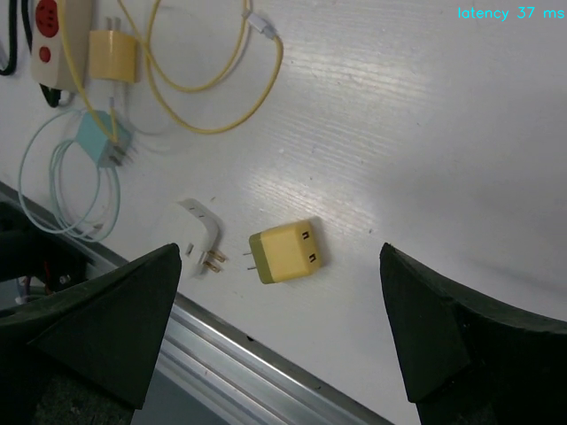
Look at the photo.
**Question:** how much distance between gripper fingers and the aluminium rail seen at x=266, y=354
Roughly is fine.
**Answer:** I'd put it at 0.20 metres.

